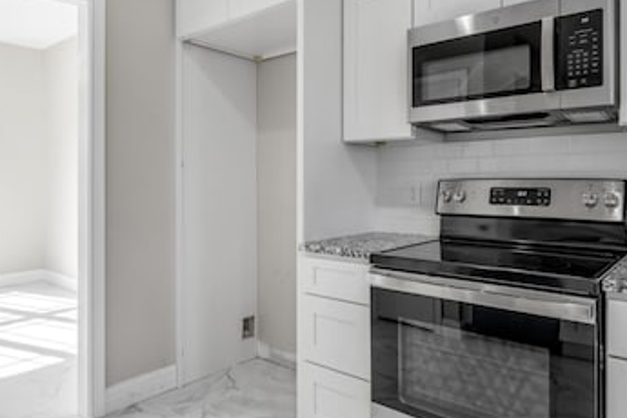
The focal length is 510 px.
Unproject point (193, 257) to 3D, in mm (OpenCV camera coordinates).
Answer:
(-735, 292, 3169)

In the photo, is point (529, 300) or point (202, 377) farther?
point (202, 377)

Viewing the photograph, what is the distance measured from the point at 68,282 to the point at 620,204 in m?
5.77

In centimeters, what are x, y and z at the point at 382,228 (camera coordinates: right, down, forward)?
(38, 10, 277)

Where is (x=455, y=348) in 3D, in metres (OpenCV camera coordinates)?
(0.49, 0.47, 1.76)

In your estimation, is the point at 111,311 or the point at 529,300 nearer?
the point at 529,300

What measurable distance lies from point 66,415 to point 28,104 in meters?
4.74

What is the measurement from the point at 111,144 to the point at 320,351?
61.5 inches

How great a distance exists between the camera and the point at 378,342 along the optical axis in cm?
197

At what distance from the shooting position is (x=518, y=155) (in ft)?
7.43

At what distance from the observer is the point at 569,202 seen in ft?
6.67

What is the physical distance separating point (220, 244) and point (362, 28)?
1.64 meters

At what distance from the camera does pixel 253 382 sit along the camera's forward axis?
316cm

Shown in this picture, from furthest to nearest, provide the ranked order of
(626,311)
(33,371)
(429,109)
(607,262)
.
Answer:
(33,371) → (429,109) → (607,262) → (626,311)

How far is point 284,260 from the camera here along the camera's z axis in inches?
134

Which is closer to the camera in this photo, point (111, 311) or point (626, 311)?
point (626, 311)

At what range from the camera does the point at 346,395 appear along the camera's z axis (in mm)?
2214

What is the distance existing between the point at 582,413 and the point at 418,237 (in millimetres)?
1207

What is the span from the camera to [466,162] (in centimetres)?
244

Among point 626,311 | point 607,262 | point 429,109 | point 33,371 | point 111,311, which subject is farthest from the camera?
point 33,371

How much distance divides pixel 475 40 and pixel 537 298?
104 cm

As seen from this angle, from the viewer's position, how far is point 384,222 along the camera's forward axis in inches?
109

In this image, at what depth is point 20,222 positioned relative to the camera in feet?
20.6
